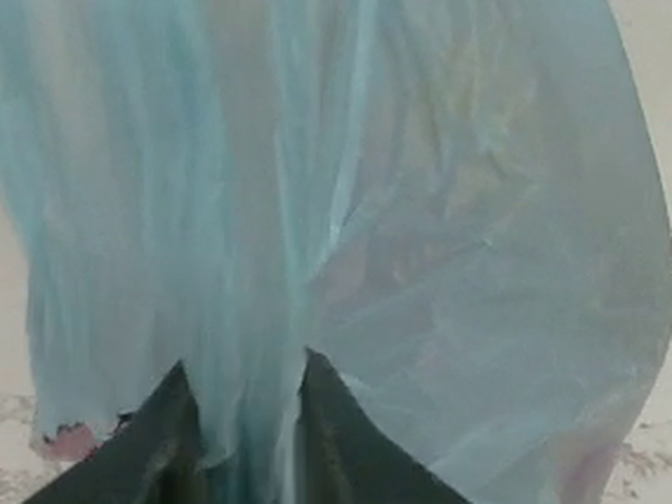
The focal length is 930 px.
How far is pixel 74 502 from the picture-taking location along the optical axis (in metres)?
0.086

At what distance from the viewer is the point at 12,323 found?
0.451m

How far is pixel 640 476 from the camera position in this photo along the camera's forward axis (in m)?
0.389

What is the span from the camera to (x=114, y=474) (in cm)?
9.3

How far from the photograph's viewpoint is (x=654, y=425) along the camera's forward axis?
39.3 cm

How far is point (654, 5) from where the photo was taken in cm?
42.8

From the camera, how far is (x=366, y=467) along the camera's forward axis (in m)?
0.099

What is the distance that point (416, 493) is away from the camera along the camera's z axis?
92 mm
